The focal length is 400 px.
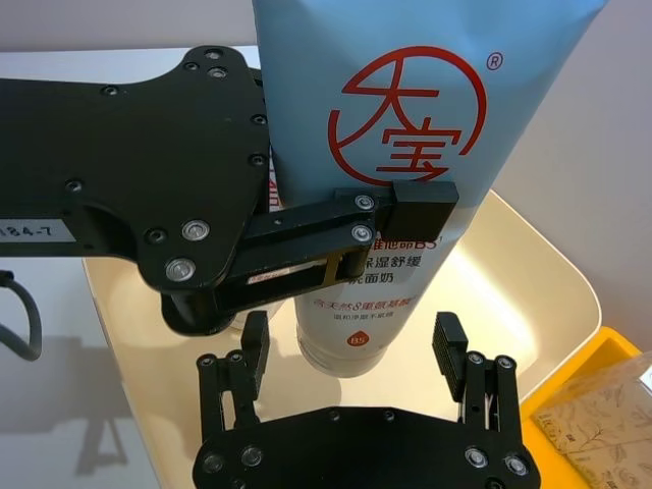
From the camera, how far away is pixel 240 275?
89mm

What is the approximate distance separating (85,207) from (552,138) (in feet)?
1.168

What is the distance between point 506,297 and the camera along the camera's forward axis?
394 mm

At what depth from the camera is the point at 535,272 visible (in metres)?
0.370

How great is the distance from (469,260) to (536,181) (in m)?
0.104

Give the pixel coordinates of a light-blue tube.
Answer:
(406, 111)

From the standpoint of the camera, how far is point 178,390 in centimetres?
28.2

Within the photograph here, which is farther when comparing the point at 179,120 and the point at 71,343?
the point at 71,343

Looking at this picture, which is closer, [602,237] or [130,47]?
[602,237]

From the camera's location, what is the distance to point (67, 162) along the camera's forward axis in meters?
0.092

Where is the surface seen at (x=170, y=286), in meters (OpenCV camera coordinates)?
(-0.032, 0.009, 0.080)

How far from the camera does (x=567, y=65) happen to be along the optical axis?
30.9 centimetres

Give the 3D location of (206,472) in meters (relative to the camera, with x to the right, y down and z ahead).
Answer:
(-0.032, 0.060, 0.105)

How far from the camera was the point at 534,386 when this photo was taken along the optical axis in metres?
0.271

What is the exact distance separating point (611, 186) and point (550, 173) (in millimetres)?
48

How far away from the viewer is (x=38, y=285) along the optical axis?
0.301m

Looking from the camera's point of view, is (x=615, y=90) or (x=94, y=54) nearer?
(x=615, y=90)

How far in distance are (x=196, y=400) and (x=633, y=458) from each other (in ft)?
0.974
